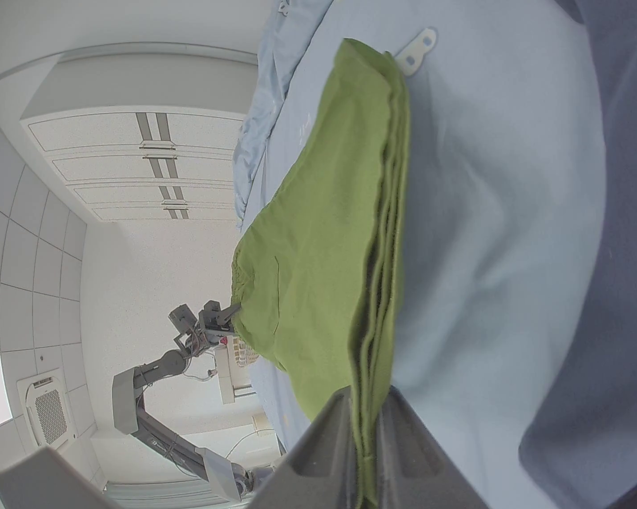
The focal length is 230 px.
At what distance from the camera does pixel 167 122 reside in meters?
1.134

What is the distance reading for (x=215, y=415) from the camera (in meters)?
2.909

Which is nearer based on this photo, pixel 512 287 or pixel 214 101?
pixel 512 287

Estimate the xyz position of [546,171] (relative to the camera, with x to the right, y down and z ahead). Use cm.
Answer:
(8.9, -3.6, 6.2)

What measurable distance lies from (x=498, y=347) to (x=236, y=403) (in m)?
3.958

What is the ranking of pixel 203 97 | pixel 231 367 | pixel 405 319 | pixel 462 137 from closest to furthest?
pixel 462 137, pixel 405 319, pixel 203 97, pixel 231 367

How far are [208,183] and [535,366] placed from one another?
6.947 feet

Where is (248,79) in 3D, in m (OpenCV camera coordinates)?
(-0.471, -1.088, 1.251)

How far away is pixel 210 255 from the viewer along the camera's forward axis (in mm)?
2791

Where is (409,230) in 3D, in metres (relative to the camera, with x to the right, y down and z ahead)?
(0.058, -0.016, 0.139)

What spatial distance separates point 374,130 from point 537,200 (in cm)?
11.0

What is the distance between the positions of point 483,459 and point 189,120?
1625mm

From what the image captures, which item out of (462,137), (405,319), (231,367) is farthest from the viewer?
(231,367)

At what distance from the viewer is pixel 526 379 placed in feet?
0.212

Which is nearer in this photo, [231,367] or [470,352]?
[470,352]

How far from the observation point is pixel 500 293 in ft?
0.268

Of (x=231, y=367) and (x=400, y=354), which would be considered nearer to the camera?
(x=400, y=354)

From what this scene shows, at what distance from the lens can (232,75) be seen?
47.99 inches

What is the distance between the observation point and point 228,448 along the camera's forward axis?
2872 mm

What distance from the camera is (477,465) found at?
2.96 inches

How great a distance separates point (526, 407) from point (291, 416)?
1.607ft

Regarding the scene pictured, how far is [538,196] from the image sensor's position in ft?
0.217

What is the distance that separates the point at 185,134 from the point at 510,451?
5.628 ft
